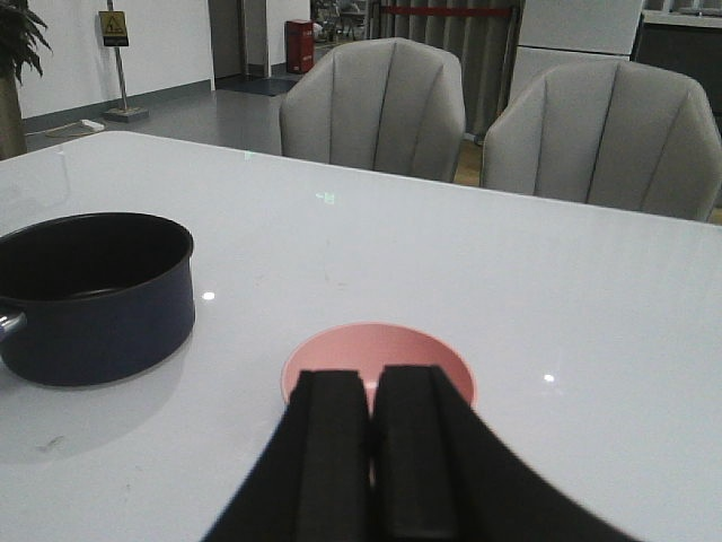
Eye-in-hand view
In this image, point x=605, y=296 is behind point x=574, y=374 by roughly 124 mm.
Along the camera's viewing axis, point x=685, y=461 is 405 mm out.
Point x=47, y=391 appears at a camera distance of 443 mm.
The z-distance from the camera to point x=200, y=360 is 483 mm.
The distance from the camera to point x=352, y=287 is 609 mm.
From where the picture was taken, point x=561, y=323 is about 562 mm away.
